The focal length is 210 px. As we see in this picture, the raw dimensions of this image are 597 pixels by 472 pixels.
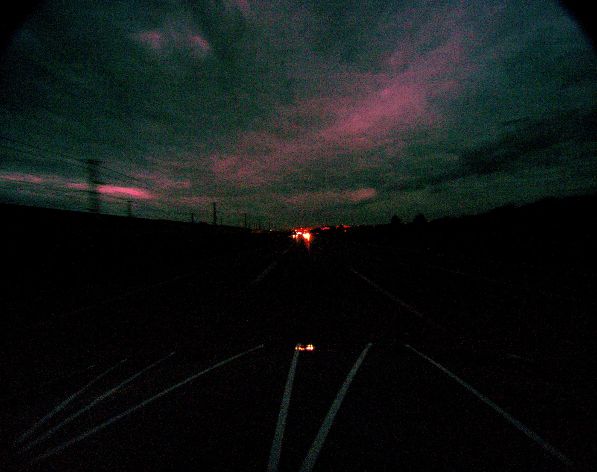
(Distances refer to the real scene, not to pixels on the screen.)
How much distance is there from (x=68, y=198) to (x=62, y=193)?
6.33ft

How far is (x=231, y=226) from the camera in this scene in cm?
6388

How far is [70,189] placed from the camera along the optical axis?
1087 inches

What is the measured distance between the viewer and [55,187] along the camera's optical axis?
84.6ft

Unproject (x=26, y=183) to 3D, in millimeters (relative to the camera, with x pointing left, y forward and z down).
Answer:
(30147, 23143, -6046)

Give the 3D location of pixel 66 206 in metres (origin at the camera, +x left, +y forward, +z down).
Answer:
(35.78, 32.15, -4.88)

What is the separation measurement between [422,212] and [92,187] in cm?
7693

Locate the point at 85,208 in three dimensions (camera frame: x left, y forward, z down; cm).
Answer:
(3119, 3046, -431)

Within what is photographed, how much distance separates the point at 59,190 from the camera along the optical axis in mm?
30192

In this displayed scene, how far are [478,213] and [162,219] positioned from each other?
65.1 meters

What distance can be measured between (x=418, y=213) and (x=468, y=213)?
1285cm

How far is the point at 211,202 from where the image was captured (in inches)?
2951

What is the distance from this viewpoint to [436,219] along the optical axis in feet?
215

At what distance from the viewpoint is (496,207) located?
42768mm

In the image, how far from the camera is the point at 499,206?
154ft

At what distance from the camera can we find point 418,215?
6532 centimetres
